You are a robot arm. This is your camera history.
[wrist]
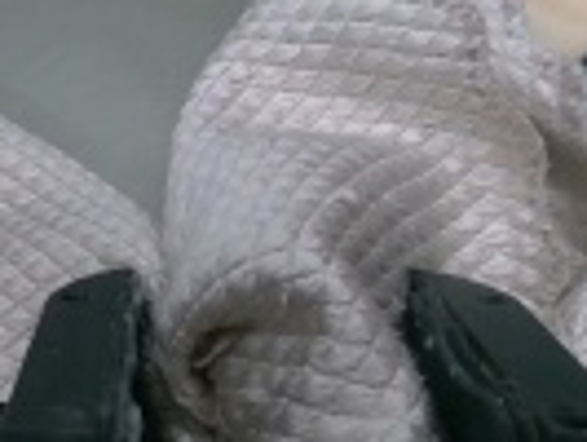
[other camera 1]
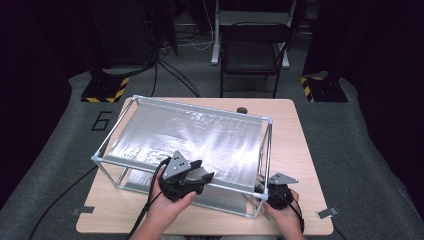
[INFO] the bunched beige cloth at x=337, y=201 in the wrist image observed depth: 10.0 cm
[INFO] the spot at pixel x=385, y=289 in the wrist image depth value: 9.8 cm
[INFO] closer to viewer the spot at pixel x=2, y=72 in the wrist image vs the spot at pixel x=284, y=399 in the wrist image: the spot at pixel x=284, y=399 in the wrist image
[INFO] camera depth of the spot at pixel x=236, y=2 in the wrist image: 16.3 cm
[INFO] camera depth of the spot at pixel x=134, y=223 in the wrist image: 11.9 cm
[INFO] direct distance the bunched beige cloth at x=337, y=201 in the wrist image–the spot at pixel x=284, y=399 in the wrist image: 2.3 cm
